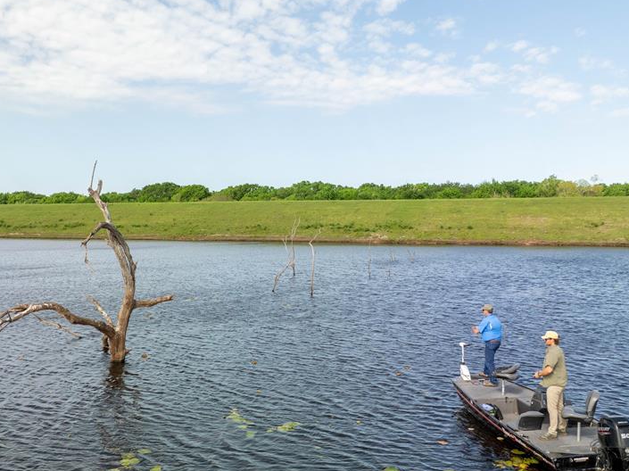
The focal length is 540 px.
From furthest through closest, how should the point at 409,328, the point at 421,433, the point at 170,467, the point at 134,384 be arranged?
the point at 409,328
the point at 134,384
the point at 421,433
the point at 170,467

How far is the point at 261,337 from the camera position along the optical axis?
1368 inches

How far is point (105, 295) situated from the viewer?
50490 millimetres

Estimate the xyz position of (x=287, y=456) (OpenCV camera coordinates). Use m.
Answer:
(-0.93, 7.38, 18.42)

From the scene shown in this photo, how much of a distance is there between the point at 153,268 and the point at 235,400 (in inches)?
2057

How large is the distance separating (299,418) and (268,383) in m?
4.54

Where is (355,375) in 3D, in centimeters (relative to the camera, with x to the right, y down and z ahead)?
(193, 683, 2690)

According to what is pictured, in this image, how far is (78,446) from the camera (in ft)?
61.6

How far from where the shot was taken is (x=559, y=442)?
60.7 feet

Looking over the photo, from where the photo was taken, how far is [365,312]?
140 ft

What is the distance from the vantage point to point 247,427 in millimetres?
20699

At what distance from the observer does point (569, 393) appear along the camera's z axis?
81.6 feet

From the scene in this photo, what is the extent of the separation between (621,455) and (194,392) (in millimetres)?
16293

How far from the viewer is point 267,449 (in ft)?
62.0

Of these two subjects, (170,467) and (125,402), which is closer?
(170,467)

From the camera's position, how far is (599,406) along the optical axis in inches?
912

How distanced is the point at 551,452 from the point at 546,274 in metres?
52.9

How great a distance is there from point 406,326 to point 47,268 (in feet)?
177

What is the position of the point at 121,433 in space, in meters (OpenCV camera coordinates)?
(-7.20, 7.38, 20.01)

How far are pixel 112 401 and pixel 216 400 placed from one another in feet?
14.7

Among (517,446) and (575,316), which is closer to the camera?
(517,446)

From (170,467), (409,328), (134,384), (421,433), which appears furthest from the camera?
(409,328)

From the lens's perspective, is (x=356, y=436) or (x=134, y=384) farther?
(x=134, y=384)
